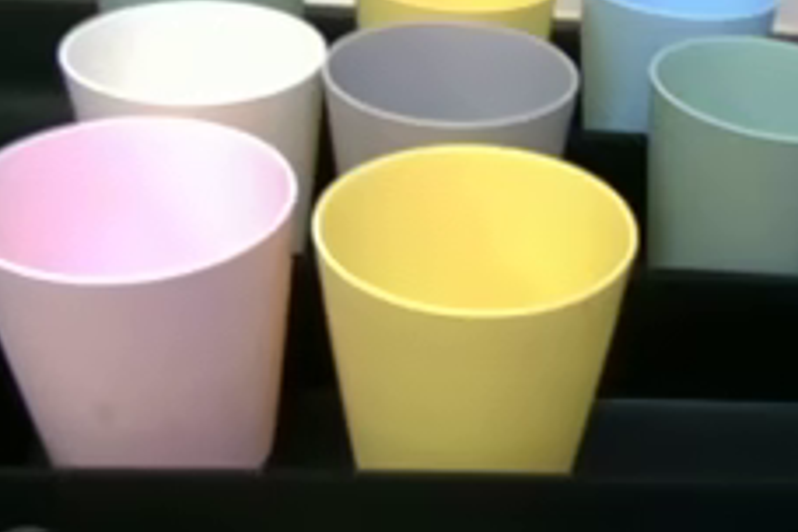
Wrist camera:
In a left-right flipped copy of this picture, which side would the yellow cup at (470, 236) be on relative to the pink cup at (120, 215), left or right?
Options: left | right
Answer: left
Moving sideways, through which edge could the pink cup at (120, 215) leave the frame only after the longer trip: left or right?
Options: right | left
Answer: right
